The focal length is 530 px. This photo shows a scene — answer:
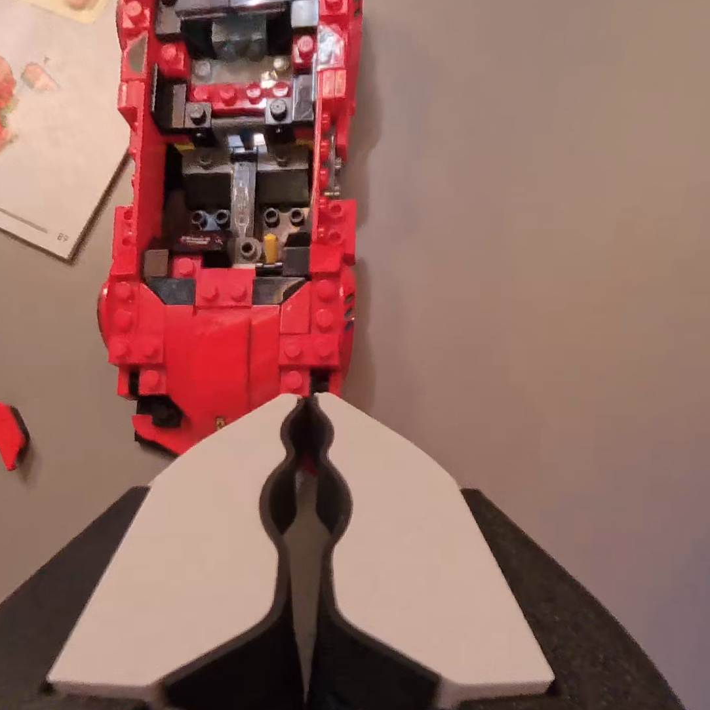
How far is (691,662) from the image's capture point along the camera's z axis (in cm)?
13.9

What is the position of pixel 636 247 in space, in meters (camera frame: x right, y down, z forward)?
(0.082, -0.029, 0.172)

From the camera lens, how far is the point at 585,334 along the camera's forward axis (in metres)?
0.165

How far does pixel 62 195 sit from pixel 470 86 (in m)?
0.139

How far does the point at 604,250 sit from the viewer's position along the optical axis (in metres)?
0.172

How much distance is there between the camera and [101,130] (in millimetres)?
189

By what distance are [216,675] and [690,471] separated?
145 mm

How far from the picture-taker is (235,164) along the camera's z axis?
6.57 inches

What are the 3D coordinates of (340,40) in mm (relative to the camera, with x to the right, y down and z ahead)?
(-6, -83, 161)

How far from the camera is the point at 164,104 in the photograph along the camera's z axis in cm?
16.4

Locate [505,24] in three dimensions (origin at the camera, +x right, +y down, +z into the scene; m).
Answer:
(0.046, -0.102, 0.194)

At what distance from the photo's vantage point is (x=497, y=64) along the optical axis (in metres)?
0.190

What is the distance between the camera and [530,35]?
7.58 inches

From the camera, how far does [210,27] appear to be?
0.542 feet
